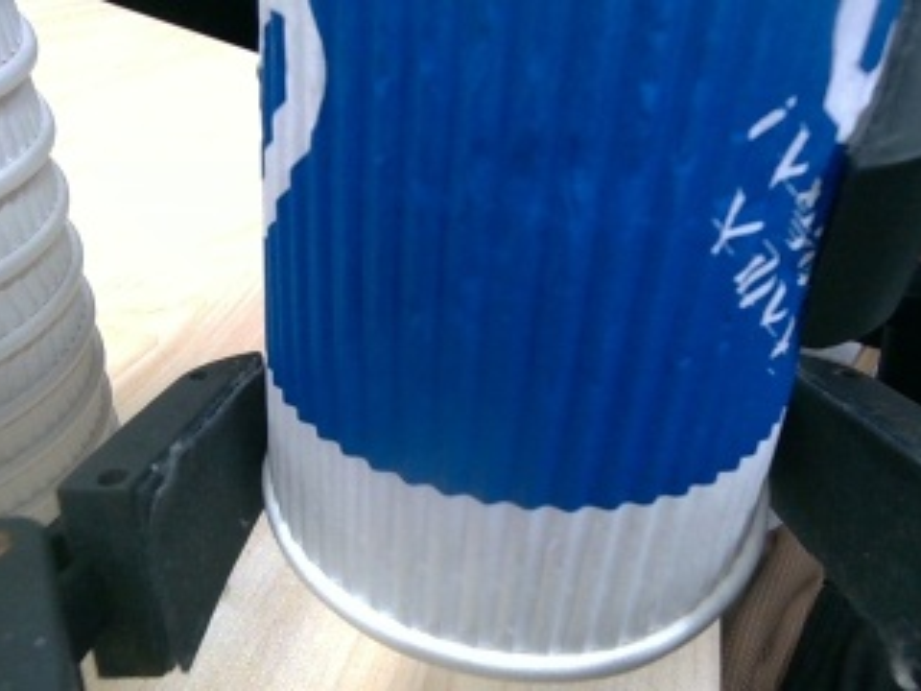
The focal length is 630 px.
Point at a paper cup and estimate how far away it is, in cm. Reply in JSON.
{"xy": [554, 165], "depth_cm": 5.1}
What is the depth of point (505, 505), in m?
0.07
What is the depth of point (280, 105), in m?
0.06
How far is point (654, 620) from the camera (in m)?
0.08
